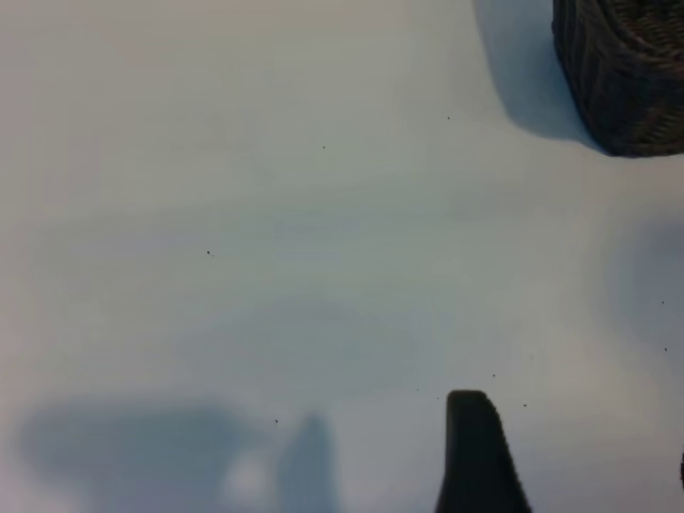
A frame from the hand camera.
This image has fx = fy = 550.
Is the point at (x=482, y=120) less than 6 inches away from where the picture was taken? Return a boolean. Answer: False
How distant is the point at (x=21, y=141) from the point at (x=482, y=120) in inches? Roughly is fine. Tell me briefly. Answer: Roughly 9 inches in a straight line.
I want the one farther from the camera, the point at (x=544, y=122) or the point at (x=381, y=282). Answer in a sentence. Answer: I'd go with the point at (x=544, y=122).
